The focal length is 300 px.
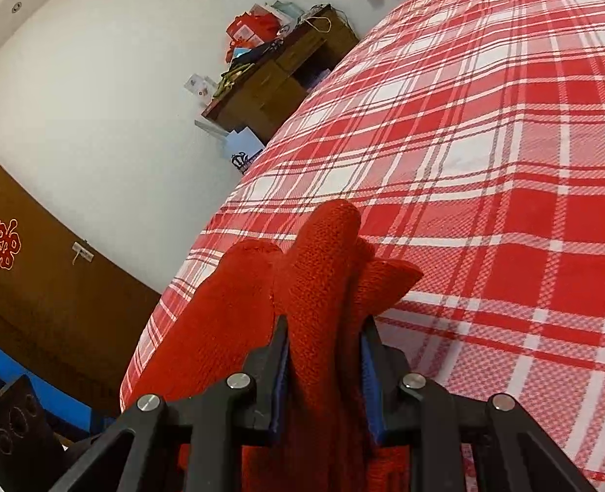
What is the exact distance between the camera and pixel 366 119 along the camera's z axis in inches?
14.14

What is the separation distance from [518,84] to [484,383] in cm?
24.3

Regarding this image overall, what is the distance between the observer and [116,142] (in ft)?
5.289

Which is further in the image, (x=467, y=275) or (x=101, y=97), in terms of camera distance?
(x=101, y=97)

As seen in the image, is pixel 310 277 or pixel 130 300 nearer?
pixel 310 277

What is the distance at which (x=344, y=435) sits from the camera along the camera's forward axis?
0.291ft

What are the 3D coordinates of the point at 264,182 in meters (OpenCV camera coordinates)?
(-0.060, -0.098, 0.462)

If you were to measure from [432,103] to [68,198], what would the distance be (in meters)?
2.026

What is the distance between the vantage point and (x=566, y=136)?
12.9 cm

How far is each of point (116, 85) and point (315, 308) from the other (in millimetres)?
2228

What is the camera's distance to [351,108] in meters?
0.413

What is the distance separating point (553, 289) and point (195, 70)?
232.1 centimetres

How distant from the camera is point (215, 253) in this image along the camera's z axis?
0.452 m

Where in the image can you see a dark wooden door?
(26, 270)

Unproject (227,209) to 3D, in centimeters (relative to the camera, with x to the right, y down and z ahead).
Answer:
(-13.4, -6.4, 52.2)

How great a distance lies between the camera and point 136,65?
1.586m

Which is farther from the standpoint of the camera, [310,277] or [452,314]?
[452,314]

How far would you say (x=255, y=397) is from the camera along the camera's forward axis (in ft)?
0.244
